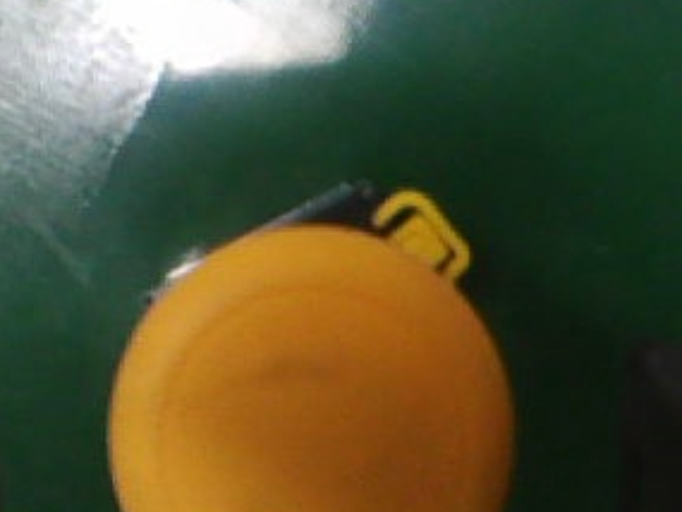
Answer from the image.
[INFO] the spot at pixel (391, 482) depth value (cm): 11.8
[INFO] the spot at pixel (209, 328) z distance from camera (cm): 11.9
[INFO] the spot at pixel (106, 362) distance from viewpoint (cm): 18.1
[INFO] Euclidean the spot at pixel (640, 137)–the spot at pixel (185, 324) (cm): 9.1
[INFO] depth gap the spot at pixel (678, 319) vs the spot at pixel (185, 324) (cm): 6.6
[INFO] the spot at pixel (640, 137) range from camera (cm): 18.2
